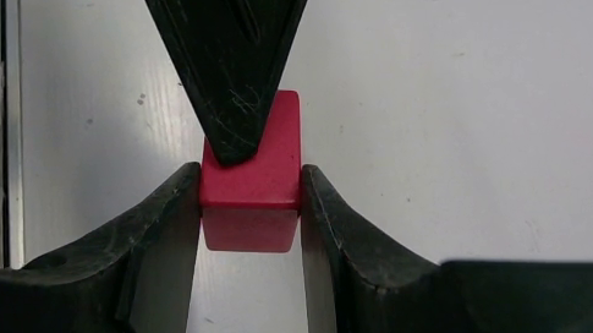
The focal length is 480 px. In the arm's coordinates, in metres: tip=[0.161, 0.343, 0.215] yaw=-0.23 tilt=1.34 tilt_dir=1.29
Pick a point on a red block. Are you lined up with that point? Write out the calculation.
Red block: pixel (251, 200)
Where the gripper would land if it went straight down: (249, 175)
Error right in the picture ≈ -0.001 m
Error up in the picture ≈ -0.010 m
Picture right, in the arm's axes = (cos(yaw), sin(yaw)) = (cos(-0.23), sin(-0.23)) = (0.974, -0.228)
Picture up, in the arm's axes = (-sin(yaw), cos(yaw)) = (0.228, 0.974)
Move = error right × picture right + error up × picture up = -0.001 × (0.974, -0.228) + (-0.010) × (0.228, 0.974) = (-0.003, -0.010) m
Target = tip + move = (0.161, 0.343) + (-0.003, -0.010) = (0.158, 0.333) m
Distance to move = √((-0.003)² + (-0.010)²) = 0.010 m
Lined up (within 0.02 m)? 0.010 < 0.02, so yes
